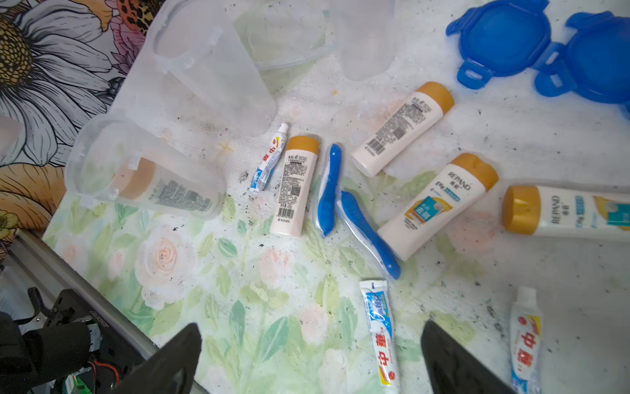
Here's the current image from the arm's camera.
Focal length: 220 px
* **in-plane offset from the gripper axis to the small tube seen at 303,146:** 0 inches left / 1 inch up.
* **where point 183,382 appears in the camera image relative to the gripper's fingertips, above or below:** Below.
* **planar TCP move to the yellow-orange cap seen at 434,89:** 5 inches right / 3 inches up.
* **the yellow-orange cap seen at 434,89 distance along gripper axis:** 8 inches.
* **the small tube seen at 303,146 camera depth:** 11 inches.
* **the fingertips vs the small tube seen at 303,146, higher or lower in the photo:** Lower.
